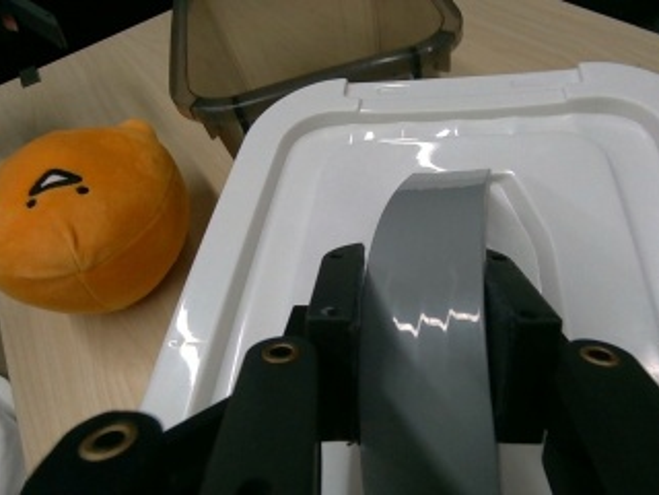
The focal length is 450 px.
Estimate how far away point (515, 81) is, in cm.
17.6
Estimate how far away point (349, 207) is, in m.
0.163
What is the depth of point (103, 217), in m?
0.255
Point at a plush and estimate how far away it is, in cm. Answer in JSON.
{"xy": [81, 219], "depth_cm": 24.9}
